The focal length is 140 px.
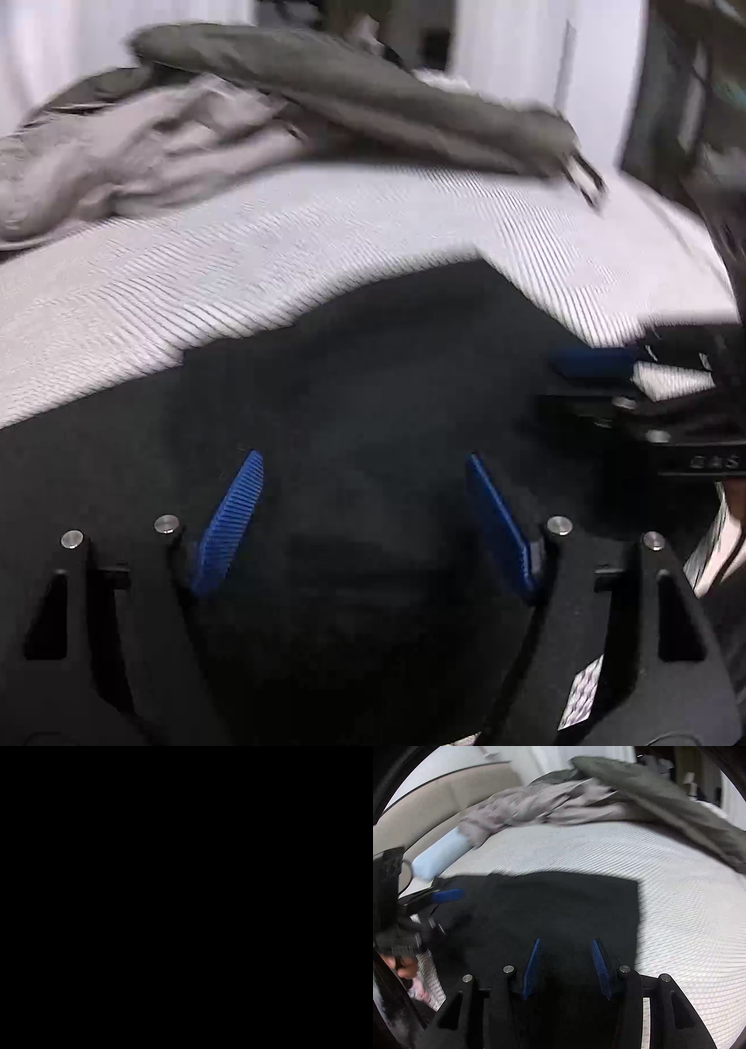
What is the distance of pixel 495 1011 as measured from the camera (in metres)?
0.039

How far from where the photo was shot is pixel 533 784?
0.631m

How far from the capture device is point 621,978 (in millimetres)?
62

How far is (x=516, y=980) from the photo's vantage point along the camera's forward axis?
0.063 meters

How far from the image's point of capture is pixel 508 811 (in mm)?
542

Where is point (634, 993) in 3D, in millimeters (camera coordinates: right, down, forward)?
(32, 40, 49)

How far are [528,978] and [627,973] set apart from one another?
0.052 meters

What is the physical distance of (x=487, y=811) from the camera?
52.4 cm

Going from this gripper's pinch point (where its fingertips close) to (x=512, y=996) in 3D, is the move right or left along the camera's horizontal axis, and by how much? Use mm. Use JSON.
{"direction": "left", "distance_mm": 24}

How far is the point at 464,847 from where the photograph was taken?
51.3cm

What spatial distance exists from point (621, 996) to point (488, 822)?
2.516 ft

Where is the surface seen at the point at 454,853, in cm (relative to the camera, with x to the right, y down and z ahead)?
(-48.7, -22.6, 46.6)

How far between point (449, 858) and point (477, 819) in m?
0.234

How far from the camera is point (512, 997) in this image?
52 millimetres

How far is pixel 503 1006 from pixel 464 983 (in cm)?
2.8

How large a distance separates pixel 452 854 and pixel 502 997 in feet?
2.212

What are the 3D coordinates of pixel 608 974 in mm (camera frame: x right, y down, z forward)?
(24, 37, 66)

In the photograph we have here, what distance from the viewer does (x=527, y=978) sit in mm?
65

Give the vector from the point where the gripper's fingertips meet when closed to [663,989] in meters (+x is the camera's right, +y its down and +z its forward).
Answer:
(0.047, 0.005, -0.082)

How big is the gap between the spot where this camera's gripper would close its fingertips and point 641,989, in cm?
8.7

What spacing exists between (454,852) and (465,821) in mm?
193
